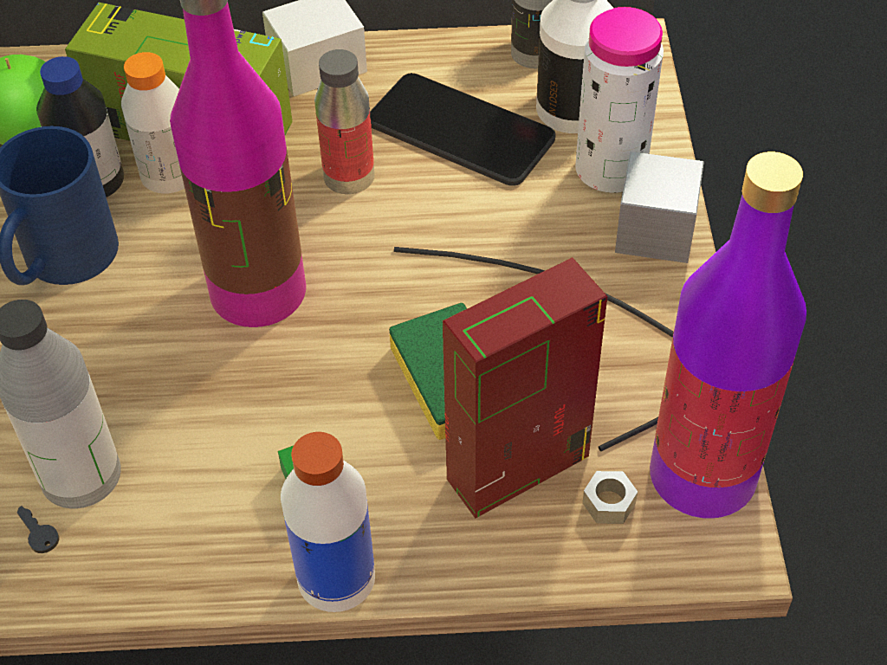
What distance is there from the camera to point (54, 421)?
2.994 feet

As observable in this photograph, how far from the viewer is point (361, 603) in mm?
945

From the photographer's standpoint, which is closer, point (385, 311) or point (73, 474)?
point (73, 474)

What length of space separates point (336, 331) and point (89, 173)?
0.220 metres

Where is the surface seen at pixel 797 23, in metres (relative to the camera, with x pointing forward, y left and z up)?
(2.662, -0.665, 0.580)

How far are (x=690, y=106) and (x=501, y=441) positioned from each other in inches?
67.60

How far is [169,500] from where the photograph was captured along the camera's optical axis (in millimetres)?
997

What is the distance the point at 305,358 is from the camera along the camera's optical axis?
1073 millimetres

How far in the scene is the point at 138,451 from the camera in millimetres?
1023

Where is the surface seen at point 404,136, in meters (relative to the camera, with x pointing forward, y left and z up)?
(1.209, 0.033, 0.168)

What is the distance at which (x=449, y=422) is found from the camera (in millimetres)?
939

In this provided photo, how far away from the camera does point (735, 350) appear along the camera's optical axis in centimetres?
83.4

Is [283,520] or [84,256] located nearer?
[283,520]

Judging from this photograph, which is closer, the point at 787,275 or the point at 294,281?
the point at 787,275

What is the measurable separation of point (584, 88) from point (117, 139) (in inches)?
16.12

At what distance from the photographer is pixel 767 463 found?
6.754 feet

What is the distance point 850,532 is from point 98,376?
126.3 centimetres
